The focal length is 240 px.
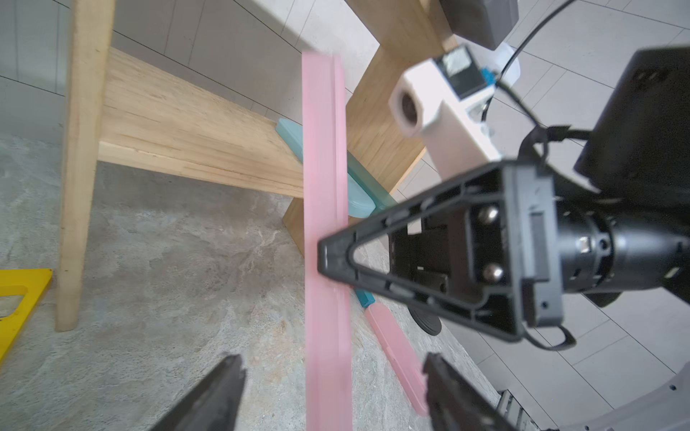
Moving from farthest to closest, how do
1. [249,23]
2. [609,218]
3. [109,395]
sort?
[249,23], [109,395], [609,218]

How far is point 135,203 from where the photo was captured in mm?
399

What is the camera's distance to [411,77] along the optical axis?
14.7cm

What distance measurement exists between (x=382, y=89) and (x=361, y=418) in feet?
1.688

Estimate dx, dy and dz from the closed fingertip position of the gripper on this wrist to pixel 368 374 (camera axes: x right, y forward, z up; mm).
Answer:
(58, 332, -194)

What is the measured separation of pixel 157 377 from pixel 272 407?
0.136 meters

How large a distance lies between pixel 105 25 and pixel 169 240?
31.9 cm

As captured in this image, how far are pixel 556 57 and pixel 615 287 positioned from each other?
0.814 m

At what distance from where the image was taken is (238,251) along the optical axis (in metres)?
0.453

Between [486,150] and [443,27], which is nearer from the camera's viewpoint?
[486,150]

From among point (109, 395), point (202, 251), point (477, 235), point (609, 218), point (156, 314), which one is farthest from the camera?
point (202, 251)

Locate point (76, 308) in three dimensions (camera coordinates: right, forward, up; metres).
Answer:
(-0.254, 0.236, -0.075)

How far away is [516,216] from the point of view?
0.335 feet

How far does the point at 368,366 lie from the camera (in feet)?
1.440

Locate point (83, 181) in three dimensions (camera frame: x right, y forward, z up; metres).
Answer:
(-0.176, 0.169, 0.030)

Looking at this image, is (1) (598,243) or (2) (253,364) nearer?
(1) (598,243)

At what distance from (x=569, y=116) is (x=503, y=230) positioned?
31.31 inches

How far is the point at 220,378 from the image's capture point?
3.07 inches

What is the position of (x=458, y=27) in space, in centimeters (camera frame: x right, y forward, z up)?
(12.6, 24.6, 19.0)

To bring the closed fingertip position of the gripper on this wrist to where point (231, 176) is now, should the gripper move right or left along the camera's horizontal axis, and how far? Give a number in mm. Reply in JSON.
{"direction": "left", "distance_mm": 100}

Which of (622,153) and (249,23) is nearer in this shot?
(622,153)

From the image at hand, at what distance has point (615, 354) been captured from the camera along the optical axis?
21.82 inches

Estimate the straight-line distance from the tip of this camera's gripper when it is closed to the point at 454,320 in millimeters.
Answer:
54

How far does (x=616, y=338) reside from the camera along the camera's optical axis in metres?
0.555

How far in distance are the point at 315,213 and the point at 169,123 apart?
0.190 metres

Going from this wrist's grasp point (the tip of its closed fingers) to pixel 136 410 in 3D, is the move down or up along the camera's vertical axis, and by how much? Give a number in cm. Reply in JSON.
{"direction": "down", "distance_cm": 11.8}

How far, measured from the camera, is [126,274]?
316 millimetres
